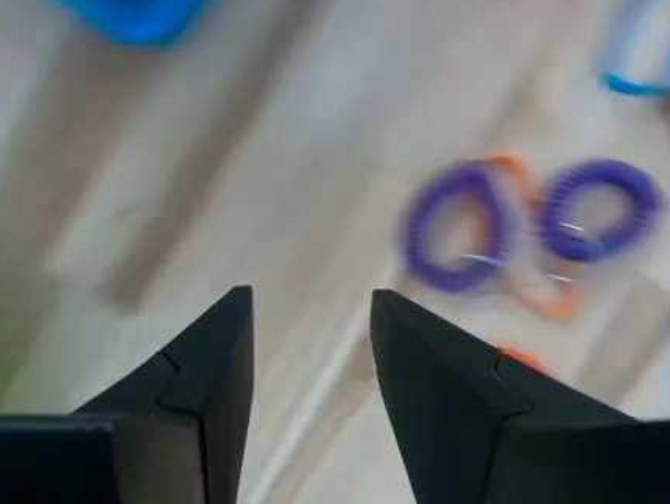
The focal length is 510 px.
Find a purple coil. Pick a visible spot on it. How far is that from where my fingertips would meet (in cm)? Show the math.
Where the fingertips would meet: at (310, 315), depth: about 11.0 cm
Purple coil: at (597, 173), depth: about 21.4 cm
Ahead = object depth - fingertip depth = 21.4 - 11.0 = 10.4 cm
Right of the fingertips: about 13.3 cm
Down from the fingertips: about -4.2 cm
Straight-line distance = sqrt(ahead^2 + right^2 + down^2) = sqrt(10.4^2 + 13.3^2 + (-4.2)^2) = 17.4 cm
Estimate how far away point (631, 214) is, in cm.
22.1
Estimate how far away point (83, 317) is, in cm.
21.3
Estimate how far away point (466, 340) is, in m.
0.08
